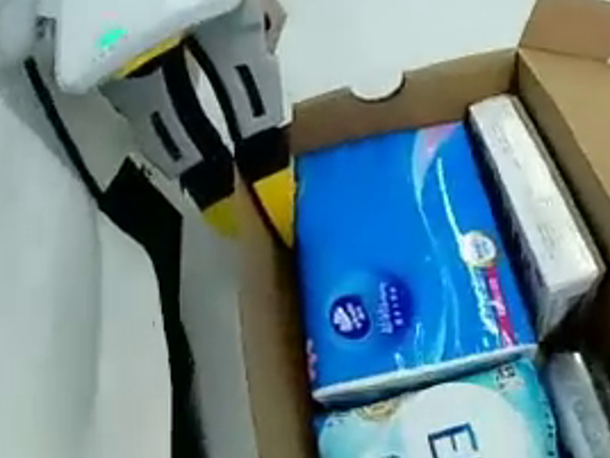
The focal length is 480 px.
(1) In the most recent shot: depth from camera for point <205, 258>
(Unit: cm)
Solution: approximately 32.1cm
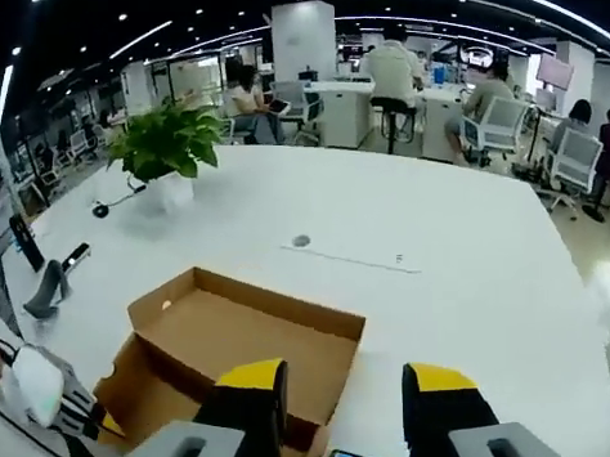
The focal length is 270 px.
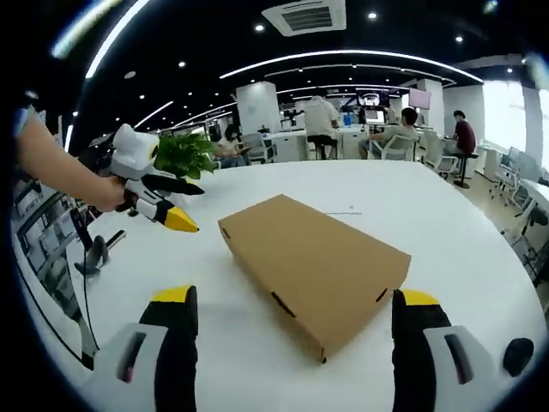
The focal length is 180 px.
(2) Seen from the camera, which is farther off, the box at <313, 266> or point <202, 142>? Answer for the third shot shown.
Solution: point <202, 142>
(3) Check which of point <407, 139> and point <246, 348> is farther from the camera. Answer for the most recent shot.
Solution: point <407, 139>
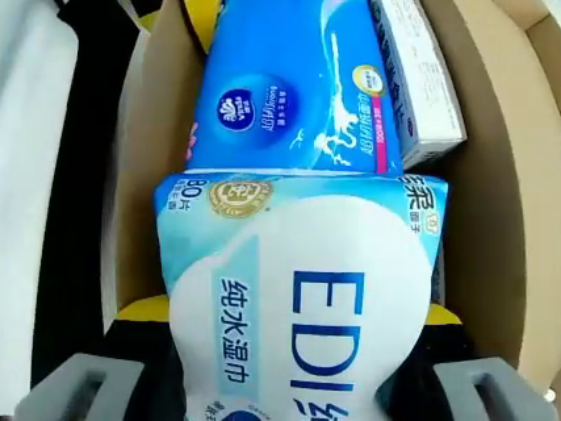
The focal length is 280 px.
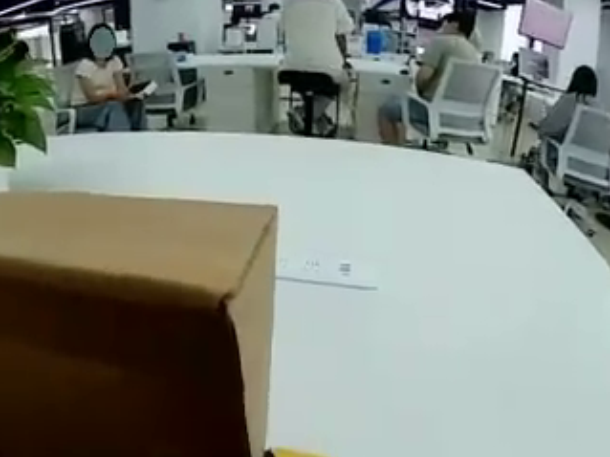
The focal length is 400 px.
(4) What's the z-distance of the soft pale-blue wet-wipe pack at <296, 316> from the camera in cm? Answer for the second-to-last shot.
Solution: approximately 7.0cm
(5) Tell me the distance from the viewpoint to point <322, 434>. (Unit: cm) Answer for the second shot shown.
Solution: approximately 21.6cm
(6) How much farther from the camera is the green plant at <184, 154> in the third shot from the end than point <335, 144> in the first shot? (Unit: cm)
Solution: 34.0cm
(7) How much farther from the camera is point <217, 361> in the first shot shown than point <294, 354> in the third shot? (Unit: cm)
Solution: 9.7cm
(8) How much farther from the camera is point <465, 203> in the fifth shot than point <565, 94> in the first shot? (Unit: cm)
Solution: 52.8cm
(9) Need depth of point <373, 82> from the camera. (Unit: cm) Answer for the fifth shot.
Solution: approximately 287.6cm
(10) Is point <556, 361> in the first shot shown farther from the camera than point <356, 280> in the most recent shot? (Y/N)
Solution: N
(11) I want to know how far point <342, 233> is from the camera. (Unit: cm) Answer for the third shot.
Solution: approximately 24.8cm
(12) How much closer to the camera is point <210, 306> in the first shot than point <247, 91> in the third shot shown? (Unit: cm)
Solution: 401.2cm
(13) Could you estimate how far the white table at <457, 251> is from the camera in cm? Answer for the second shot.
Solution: approximately 52.7cm
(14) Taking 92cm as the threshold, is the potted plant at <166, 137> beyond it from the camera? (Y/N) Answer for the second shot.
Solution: N
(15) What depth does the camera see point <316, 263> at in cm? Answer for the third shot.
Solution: approximately 20.4cm
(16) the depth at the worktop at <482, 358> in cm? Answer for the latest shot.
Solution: approximately 37.9cm
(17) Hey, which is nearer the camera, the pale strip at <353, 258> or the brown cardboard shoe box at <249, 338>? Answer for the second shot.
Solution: the brown cardboard shoe box
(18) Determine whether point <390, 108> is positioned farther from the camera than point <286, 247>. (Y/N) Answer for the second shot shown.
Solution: Y
